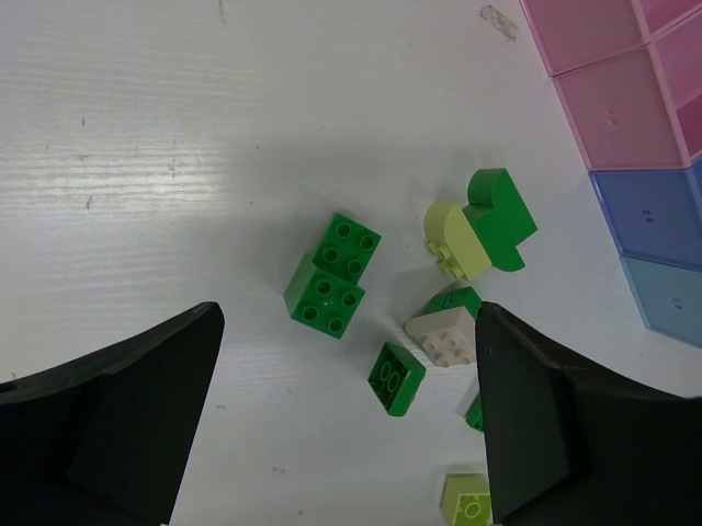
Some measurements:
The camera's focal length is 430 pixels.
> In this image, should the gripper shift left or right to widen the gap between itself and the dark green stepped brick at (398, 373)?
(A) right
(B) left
B
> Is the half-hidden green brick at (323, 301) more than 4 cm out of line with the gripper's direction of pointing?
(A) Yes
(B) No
A
